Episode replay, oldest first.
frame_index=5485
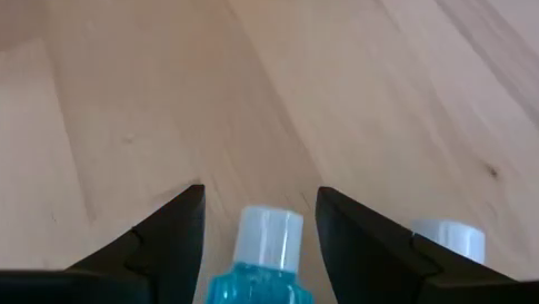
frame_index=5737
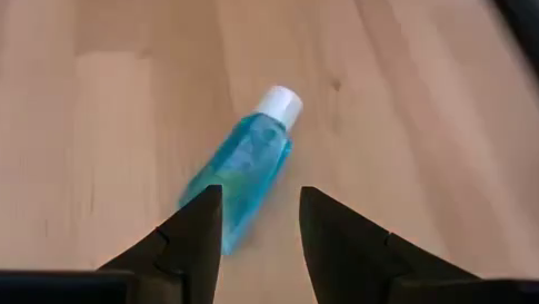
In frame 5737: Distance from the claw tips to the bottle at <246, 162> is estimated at 3.0 in.
